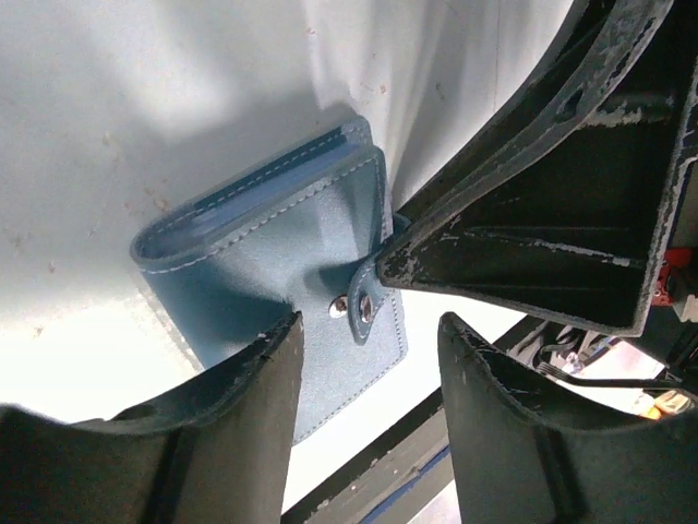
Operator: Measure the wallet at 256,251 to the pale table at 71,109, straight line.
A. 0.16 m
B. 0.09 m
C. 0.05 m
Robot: C.
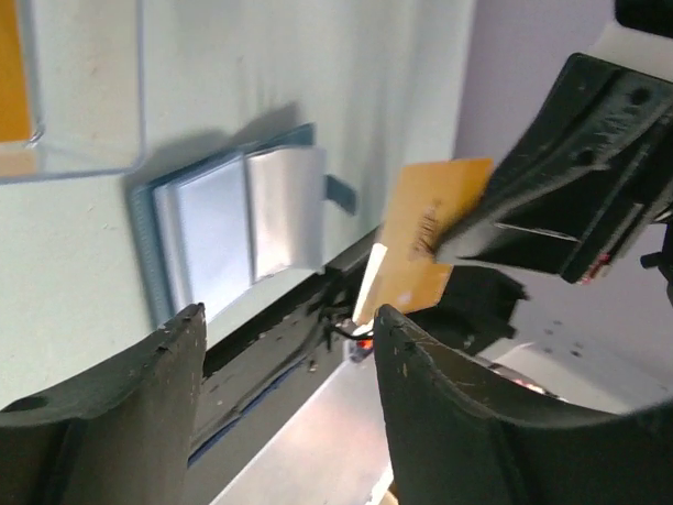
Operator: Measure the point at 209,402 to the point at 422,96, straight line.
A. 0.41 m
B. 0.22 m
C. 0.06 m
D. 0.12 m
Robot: A.
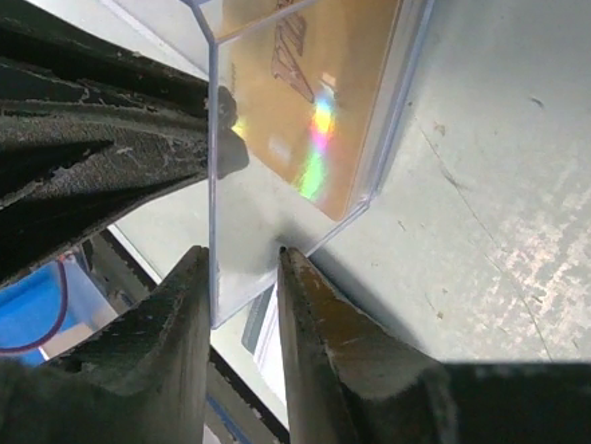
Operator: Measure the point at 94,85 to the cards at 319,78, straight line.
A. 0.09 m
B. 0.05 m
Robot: B.
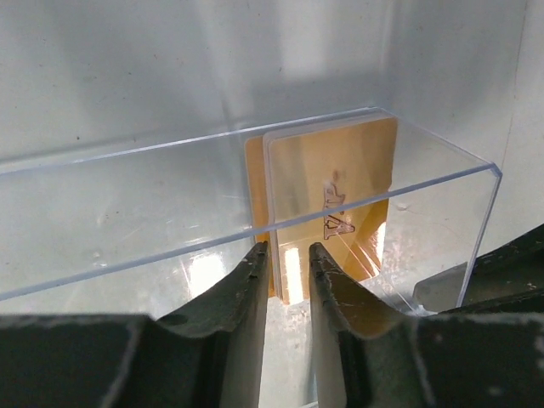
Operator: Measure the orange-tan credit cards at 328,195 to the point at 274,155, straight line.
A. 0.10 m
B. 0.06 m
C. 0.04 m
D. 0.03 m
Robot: D.
